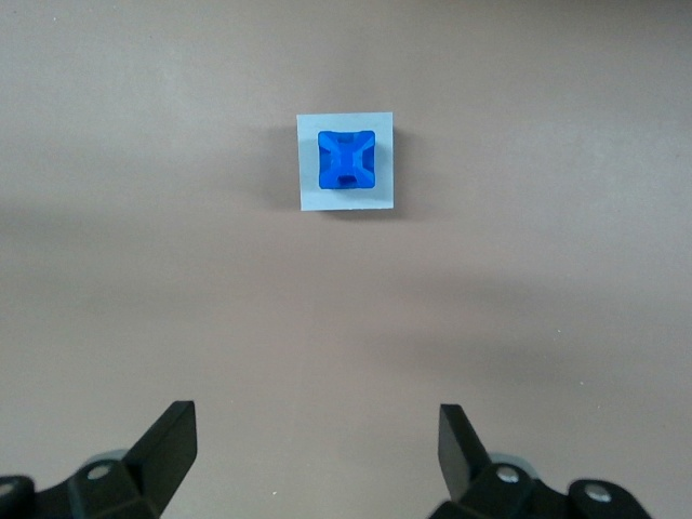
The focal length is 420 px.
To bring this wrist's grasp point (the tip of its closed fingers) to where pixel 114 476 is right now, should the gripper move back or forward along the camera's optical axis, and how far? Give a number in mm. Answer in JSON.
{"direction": "back", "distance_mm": 60}

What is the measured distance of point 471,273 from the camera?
1.637ft

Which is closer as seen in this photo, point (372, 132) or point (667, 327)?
point (372, 132)

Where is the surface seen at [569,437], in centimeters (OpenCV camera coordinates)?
(28.5, 23.2, 53.9)

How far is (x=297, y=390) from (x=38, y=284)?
344mm

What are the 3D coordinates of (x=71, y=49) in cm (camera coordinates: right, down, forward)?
(-30.7, -23.2, 45.4)

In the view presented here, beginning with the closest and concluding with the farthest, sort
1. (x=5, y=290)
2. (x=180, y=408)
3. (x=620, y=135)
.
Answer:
1. (x=180, y=408)
2. (x=620, y=135)
3. (x=5, y=290)

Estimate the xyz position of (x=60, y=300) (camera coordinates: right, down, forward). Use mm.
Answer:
(-358, 49, 508)

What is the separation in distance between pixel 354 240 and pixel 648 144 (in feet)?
1.158

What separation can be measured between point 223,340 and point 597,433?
496mm

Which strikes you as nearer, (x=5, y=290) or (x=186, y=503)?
(x=5, y=290)

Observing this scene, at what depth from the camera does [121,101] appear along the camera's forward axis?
464 mm

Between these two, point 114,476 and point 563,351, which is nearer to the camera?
point 114,476

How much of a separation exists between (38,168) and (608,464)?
2.628 ft

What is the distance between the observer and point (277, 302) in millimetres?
507

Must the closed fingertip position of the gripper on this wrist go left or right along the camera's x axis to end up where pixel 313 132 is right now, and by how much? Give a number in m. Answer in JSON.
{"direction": "left", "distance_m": 0.026}

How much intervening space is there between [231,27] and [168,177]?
7.10 inches

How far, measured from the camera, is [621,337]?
513mm

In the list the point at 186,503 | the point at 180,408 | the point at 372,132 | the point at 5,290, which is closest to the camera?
the point at 180,408

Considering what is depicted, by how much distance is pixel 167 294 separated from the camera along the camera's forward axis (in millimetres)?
506

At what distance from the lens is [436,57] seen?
0.454 metres

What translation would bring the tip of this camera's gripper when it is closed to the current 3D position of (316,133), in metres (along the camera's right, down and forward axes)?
(-0.023, -0.173, 0.239)

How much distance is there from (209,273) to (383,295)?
0.693ft

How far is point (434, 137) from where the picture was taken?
47.0cm

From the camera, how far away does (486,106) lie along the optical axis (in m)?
0.463

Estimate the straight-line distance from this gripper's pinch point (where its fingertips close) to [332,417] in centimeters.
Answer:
41.0

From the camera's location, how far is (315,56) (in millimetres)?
454
